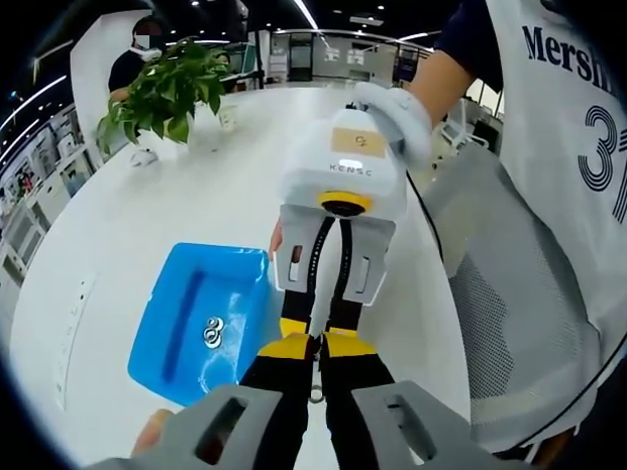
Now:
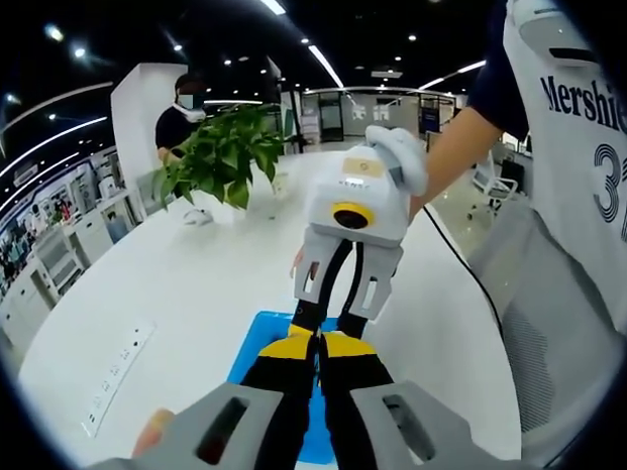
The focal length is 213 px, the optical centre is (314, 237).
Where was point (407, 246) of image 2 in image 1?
hidden
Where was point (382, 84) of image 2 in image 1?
[359, 29]
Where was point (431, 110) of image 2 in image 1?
[409, 61]
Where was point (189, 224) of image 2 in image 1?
[135, 166]
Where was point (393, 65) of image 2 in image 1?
[374, 13]
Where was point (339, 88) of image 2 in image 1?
[313, 29]
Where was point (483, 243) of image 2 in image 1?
[434, 184]
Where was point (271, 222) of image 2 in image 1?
[214, 154]
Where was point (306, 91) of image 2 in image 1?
[277, 31]
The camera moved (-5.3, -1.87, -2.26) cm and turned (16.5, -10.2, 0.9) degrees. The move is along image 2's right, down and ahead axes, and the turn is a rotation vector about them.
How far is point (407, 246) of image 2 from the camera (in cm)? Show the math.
Match in image 1: hidden, so can't triangulate
Depth: about 43.1 cm
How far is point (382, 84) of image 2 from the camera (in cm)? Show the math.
Match in image 1: (359, 29)
Lens distortion: too large to triangulate
Depth: about 472.6 cm
